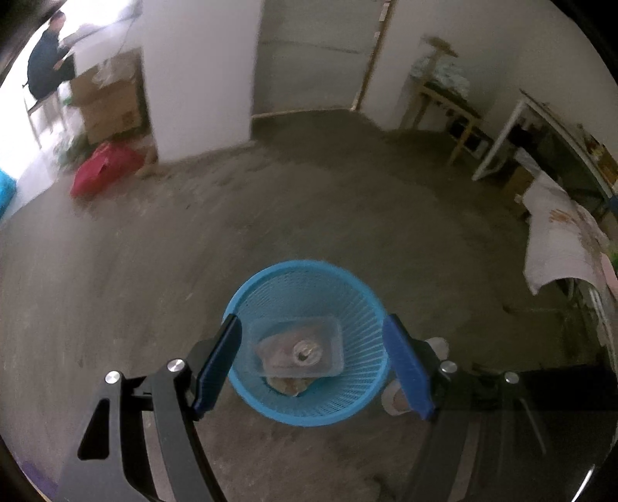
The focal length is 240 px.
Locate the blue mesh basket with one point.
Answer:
(309, 409)

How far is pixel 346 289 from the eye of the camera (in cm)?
38.8

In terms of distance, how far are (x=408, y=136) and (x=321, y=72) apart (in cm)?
64.2

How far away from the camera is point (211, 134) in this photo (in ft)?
2.54

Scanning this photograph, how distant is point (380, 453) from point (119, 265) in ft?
2.67

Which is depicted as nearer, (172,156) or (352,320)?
(352,320)

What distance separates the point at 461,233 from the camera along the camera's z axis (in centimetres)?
82.7

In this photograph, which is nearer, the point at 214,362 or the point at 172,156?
the point at 214,362

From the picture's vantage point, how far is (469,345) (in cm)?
57.0

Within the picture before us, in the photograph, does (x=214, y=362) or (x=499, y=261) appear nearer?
(x=214, y=362)

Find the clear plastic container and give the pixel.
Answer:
(299, 349)

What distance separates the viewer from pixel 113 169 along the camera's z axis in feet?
2.05

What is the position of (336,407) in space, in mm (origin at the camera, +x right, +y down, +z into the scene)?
(37, 198, 275)

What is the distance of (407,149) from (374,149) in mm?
240

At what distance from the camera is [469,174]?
115.7 centimetres

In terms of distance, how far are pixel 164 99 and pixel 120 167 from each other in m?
0.31

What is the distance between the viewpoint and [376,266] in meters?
0.66

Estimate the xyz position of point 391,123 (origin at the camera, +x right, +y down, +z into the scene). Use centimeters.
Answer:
(45.3, -75.5, 110.7)

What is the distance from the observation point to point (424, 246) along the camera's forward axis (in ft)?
2.44
